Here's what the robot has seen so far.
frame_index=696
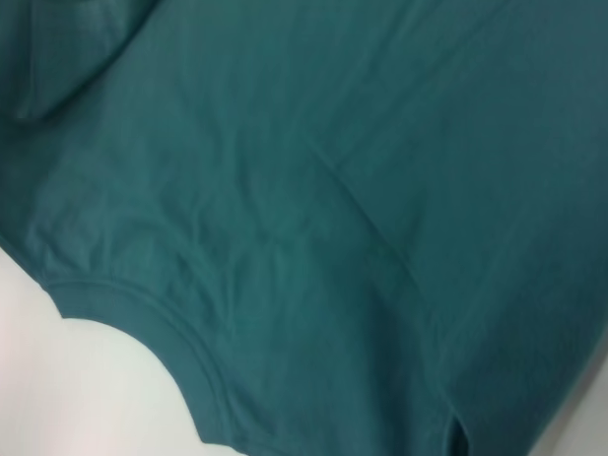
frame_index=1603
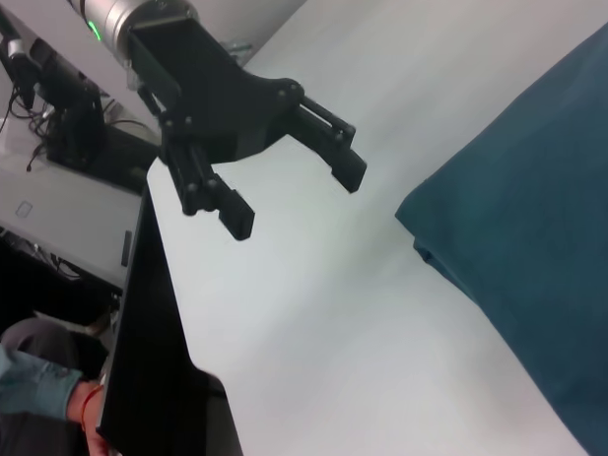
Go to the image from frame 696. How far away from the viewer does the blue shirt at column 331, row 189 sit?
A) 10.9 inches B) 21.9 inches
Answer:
A
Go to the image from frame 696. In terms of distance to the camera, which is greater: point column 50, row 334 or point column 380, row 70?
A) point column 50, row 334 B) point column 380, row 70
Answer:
A
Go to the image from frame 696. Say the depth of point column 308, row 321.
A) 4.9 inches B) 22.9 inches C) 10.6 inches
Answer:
C
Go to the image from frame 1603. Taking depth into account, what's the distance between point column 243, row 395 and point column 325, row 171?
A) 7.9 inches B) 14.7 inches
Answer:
A
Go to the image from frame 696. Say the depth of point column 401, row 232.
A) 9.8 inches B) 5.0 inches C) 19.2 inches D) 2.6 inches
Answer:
A
